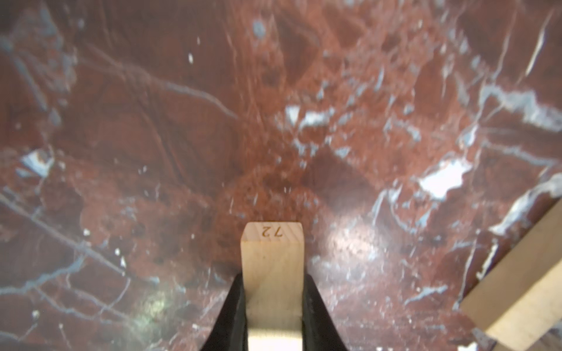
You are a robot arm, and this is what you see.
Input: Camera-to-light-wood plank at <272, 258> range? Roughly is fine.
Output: That's 3 inches.
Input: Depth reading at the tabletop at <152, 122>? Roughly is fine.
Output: Its depth is about 3 inches.
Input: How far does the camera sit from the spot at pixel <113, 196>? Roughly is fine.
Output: 3 inches or so.
